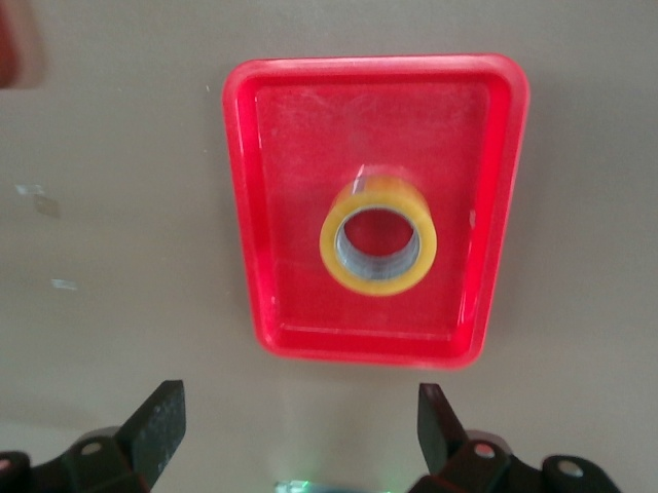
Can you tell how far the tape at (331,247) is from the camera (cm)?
I'd say 39.1 cm.
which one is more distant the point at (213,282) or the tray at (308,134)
The point at (213,282), I'd say.
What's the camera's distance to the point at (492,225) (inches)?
The depth is 15.1 in.
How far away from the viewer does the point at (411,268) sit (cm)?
Around 38.9 cm.
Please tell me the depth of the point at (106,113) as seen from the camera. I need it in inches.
Looks like 16.2 in.
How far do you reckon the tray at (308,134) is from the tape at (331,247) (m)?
Looks like 0.114 m.
